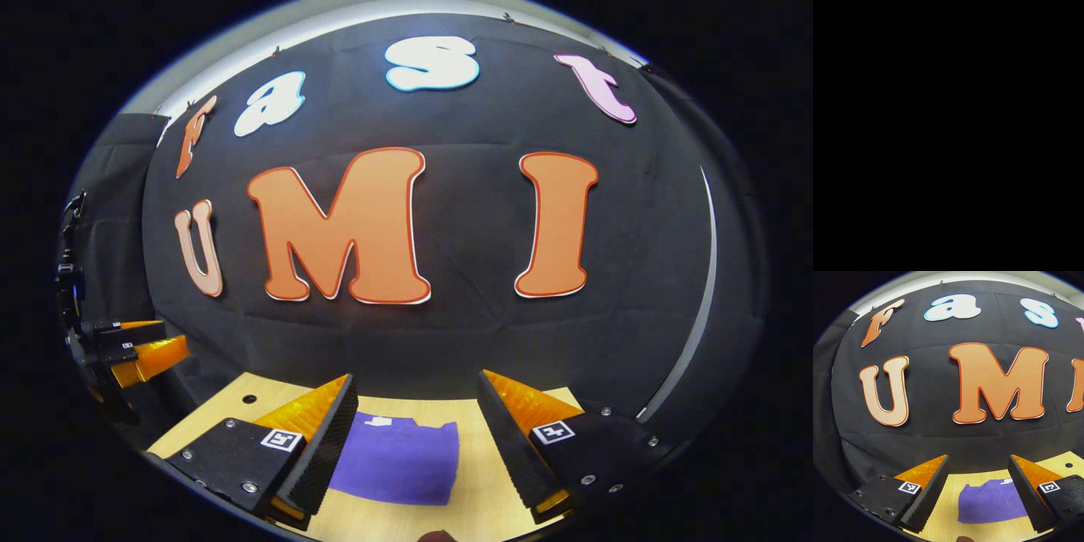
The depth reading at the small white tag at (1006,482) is 17.7 inches.
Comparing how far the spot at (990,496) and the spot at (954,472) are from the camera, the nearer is the spot at (990,496).
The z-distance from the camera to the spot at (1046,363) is 12.7 inches.
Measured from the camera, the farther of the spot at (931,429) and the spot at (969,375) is the spot at (931,429).
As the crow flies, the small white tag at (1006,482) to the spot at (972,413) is 18.0 inches.
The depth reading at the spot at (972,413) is 16.6 inches.
